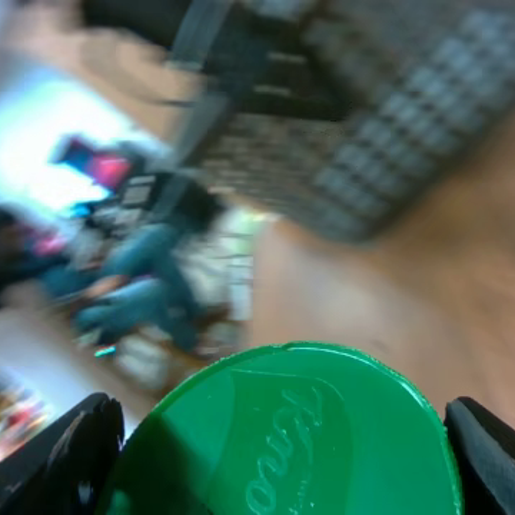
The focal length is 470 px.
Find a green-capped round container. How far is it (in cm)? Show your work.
Pixel: (296, 434)
Opposite edges: (138, 428), (444, 428)
Apparent span = 444 − 138 = 306 px
Actual span ≈ 5.6 cm
Distance = focal length × actual span ÷ apparent span = 470 × 5.6 ÷ 306 = 8.6 cm
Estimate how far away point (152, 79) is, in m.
0.819
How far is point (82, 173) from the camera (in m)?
2.847
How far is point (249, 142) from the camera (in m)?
0.490
